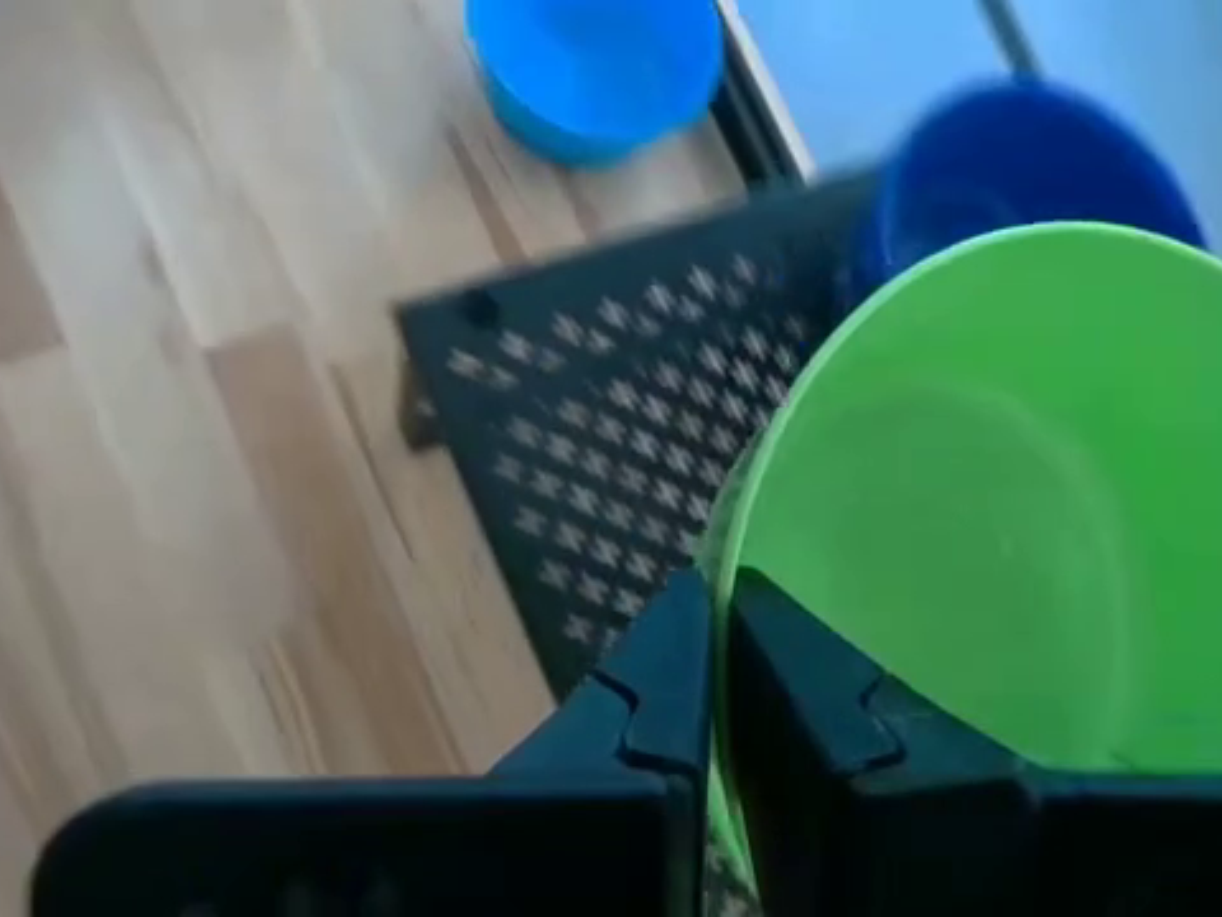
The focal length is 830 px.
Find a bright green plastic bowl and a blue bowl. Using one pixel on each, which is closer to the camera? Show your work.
Bright green plastic bowl: at (1070, 495), depth: about 15.6 cm
Blue bowl: at (602, 67), depth: about 41.6 cm
Compare the depths: 15.6 < 41.6
Closer to the camera: bright green plastic bowl
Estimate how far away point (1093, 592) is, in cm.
15.7
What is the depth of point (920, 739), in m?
0.063
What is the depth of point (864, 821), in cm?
5.5
